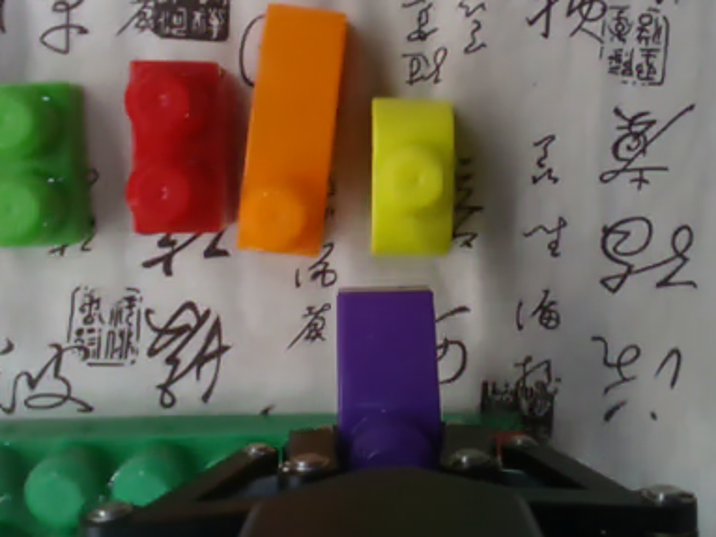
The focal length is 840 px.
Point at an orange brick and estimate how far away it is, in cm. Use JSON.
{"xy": [296, 92], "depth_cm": 30.9}
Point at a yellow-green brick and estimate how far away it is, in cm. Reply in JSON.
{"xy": [412, 120], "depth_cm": 31.2}
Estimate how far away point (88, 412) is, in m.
0.34
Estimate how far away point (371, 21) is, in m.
0.34
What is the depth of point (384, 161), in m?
0.29
